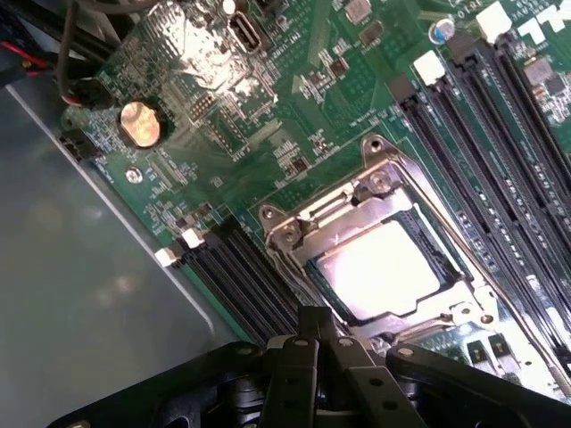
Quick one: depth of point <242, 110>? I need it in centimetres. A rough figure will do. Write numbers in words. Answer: fifteen centimetres
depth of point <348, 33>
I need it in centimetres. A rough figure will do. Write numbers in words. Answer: thirteen centimetres
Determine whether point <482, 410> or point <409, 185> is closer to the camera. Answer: point <482, 410>
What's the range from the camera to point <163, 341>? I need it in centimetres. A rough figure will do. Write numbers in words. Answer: sixteen centimetres
